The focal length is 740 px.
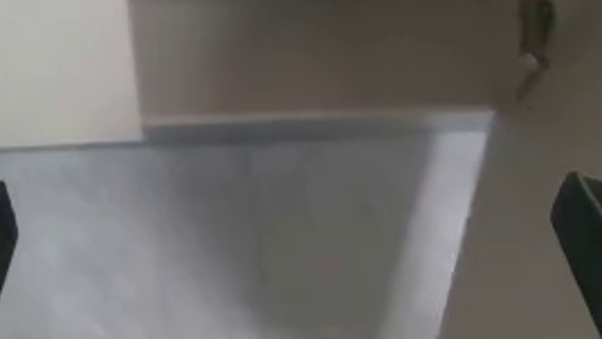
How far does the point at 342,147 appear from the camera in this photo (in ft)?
3.010

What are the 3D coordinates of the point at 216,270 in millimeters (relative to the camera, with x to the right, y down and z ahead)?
(-98, 118, 825)

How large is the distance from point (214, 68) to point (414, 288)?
342 millimetres

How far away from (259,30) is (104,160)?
0.813 feet

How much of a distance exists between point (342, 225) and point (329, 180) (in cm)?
6.0

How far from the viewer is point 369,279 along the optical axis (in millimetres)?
846

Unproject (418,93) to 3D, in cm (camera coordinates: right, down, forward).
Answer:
(12.6, -8.1, 80.5)

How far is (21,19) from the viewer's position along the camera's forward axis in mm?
568

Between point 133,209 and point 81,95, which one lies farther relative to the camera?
point 133,209

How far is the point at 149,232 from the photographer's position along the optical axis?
0.835m

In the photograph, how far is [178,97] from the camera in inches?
29.43

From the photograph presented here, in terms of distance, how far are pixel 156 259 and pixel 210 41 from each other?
0.831 feet

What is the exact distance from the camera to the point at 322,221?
871mm

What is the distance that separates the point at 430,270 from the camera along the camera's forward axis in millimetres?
865

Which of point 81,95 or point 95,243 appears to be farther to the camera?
point 95,243

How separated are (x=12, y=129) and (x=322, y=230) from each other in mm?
370

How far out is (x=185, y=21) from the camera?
30.95 inches

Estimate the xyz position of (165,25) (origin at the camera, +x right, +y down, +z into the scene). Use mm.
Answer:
(-147, -153, 781)

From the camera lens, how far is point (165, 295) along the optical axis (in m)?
0.803
